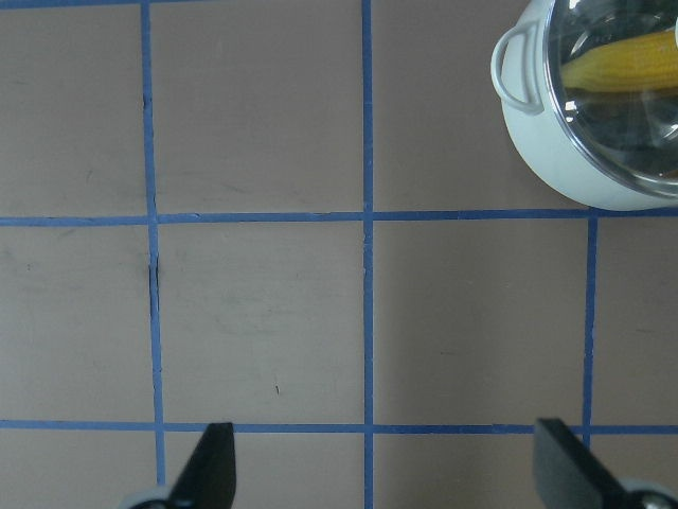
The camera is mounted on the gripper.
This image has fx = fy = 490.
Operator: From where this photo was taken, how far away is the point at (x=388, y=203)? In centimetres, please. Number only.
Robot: 53.3
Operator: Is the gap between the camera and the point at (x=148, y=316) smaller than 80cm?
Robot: yes
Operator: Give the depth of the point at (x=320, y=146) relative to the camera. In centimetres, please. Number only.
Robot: 53.2
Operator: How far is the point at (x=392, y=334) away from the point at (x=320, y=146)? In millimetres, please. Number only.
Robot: 220
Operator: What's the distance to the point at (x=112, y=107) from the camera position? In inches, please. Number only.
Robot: 21.3
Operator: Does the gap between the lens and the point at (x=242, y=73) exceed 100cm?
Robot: no
